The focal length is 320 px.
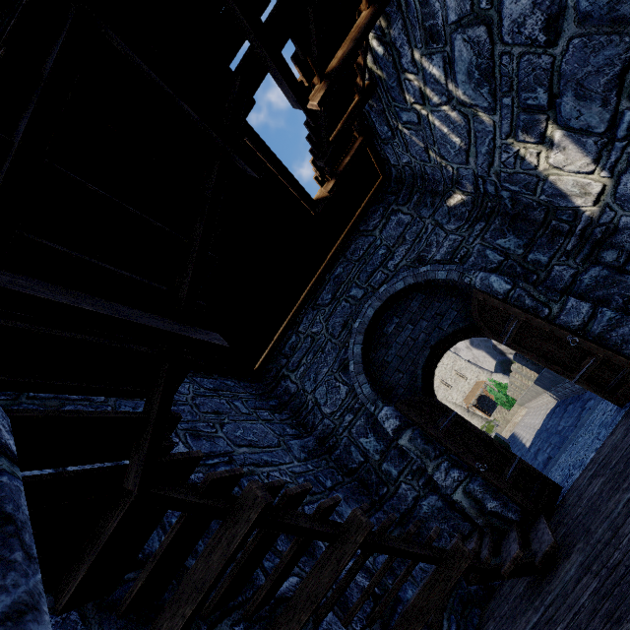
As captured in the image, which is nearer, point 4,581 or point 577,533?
point 4,581

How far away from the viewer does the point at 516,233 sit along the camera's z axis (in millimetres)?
5895

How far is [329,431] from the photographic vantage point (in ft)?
21.8

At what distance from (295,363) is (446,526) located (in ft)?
13.8

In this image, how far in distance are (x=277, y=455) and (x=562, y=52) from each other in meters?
6.29

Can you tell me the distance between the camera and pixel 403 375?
661 cm

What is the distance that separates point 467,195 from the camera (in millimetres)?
6301

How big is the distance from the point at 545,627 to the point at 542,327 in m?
3.85

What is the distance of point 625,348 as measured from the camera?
4.56 meters

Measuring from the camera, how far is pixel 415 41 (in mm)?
4012

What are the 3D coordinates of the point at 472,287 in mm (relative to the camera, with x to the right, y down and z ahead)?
(3008, -519, 6035)

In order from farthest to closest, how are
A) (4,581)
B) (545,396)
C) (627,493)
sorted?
1. (545,396)
2. (627,493)
3. (4,581)

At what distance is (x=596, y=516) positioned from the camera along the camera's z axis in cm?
330

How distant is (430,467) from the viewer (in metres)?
5.32

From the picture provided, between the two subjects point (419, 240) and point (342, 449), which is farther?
point (419, 240)

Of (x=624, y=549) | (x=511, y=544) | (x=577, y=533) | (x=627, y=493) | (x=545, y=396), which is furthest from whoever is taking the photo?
(x=545, y=396)

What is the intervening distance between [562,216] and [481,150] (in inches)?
70.5

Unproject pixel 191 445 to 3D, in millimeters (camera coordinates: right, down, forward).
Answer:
(-1670, 1763, 4258)

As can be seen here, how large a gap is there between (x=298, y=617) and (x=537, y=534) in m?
3.36

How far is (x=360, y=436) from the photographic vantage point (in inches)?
248

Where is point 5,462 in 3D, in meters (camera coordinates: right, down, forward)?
(-1.04, 0.49, 1.06)

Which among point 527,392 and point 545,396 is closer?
point 545,396

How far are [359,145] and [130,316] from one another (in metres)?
6.00
